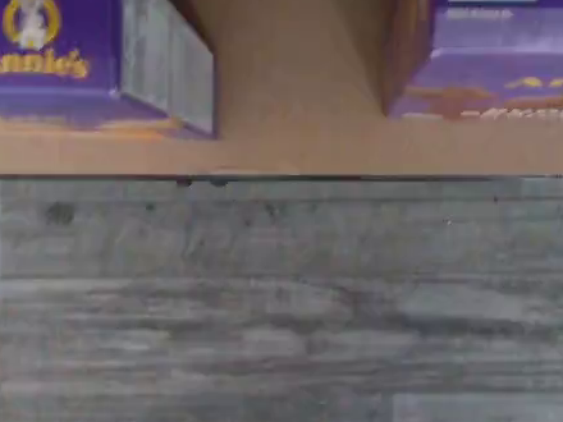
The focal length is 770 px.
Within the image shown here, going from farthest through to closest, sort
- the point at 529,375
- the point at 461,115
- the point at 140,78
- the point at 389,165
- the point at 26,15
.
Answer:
the point at 529,375
the point at 389,165
the point at 461,115
the point at 140,78
the point at 26,15

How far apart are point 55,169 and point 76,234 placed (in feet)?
0.258

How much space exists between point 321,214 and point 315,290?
0.049 metres

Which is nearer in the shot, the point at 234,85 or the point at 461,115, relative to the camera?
the point at 461,115

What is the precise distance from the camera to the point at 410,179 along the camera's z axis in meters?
0.439

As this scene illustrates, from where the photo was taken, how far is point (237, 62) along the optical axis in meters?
0.424

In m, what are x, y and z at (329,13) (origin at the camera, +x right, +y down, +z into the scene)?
(0.026, -0.108, 0.420)

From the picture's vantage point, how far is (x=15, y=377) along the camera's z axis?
1.660ft

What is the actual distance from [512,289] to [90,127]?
0.293 meters

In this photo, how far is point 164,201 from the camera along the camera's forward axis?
0.499m

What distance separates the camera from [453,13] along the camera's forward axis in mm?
218

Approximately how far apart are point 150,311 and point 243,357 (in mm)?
66

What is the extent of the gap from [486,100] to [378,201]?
0.179 m

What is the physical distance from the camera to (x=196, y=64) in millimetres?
355

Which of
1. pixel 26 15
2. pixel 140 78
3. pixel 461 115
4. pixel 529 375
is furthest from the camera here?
pixel 529 375

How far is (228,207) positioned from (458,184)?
149 mm

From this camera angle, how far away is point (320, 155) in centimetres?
42.4

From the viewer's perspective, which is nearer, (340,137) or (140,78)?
(140,78)

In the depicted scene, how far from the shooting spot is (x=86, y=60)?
0.225 meters

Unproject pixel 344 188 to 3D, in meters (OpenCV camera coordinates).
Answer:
(0.041, -0.014, 0.492)

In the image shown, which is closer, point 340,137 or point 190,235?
point 340,137

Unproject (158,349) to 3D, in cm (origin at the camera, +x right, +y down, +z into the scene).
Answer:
(-7.8, 8.8, 50.0)

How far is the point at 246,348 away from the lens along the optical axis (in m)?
0.497
